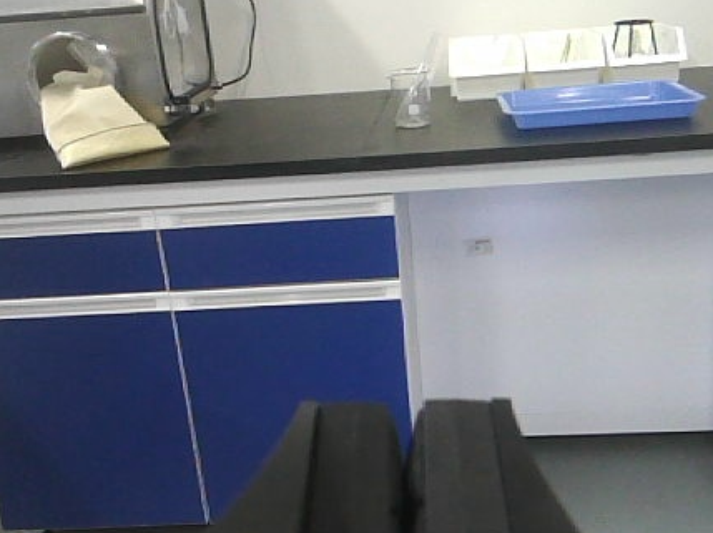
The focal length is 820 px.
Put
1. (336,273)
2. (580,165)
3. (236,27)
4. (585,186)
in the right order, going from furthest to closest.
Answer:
(236,27), (585,186), (336,273), (580,165)

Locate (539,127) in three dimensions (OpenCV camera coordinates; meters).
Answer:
(0.298, -0.228, 1.339)

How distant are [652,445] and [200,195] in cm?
111.8

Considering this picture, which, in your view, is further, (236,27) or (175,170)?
(236,27)

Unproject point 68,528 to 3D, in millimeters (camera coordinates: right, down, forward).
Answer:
(-533, 489, 1576)

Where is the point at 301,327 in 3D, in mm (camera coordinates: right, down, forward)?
(-95, 107, 1394)

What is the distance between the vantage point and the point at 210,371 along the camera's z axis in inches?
56.43

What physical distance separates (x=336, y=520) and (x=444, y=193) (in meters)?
1.584

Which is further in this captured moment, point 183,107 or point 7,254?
point 183,107

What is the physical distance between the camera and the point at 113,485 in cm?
152.8

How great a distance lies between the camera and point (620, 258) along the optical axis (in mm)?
1660

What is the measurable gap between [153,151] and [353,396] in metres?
0.546

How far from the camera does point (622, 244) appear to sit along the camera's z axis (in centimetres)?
165.0

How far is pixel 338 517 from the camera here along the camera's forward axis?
0.090m

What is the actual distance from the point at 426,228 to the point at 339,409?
158.8cm

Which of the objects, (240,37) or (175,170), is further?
(240,37)

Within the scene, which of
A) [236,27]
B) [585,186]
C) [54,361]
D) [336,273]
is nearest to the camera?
[336,273]

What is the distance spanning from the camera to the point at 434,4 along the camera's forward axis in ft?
6.184

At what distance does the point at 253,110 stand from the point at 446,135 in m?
0.603

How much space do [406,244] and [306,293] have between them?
0.817 ft

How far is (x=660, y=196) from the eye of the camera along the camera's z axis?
1608mm

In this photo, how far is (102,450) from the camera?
1507 mm

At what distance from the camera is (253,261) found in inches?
53.70
